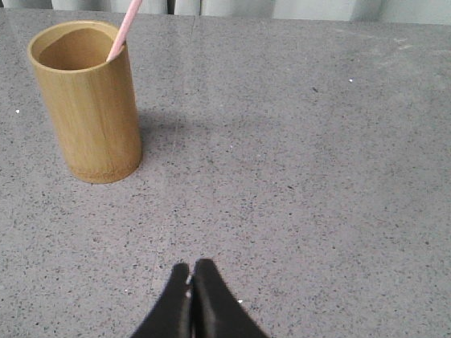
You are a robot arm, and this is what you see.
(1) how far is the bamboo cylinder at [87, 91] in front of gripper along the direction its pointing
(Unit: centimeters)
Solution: 21.3 cm or so.
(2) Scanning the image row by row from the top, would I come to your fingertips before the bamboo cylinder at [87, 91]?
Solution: No.
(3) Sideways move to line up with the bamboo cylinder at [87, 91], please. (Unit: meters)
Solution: My estimate is 0.085 m left.
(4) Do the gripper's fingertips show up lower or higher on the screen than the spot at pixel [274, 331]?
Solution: In the image, the gripper's fingertips appear higher than the spot at pixel [274, 331].
